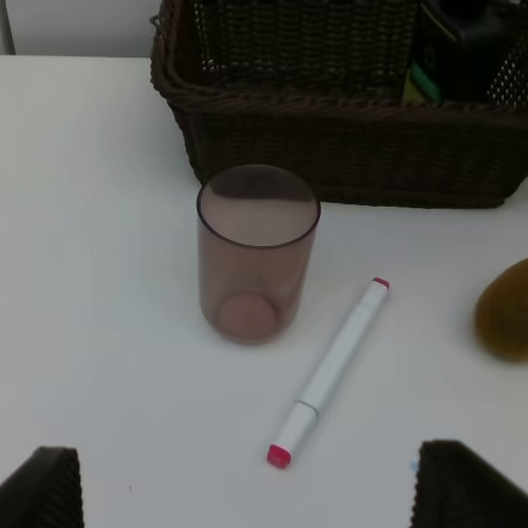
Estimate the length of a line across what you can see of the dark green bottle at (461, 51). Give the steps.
True span ≈ 7.3 cm
Edge pixels: (412, 51), (505, 51)
Span in the image = 505 − 412 = 93 px
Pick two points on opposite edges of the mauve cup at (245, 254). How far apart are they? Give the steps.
True span ≈ 6.5 cm
Edge pixels: (198, 254), (309, 254)
Span in the image = 309 − 198 = 111 px
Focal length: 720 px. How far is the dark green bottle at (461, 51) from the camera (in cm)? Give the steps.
Distance = focal length × true span / span in the image = 720 × 7.3 / 93 = 56.5 cm
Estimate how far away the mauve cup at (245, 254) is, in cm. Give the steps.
Distance = focal length × true span / span in the image = 720 × 6.5 / 111 = 42.2 cm
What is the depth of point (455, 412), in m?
0.455
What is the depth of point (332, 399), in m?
0.455
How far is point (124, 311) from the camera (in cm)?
49.3
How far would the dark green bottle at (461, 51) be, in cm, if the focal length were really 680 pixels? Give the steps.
Distance = focal length × true span / span in the image = 680 × 7.3 / 93 = 53.4 cm
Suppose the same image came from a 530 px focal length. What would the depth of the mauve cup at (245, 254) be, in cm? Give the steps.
Distance = focal length × true span / span in the image = 530 × 6.5 / 111 = 31.0 cm
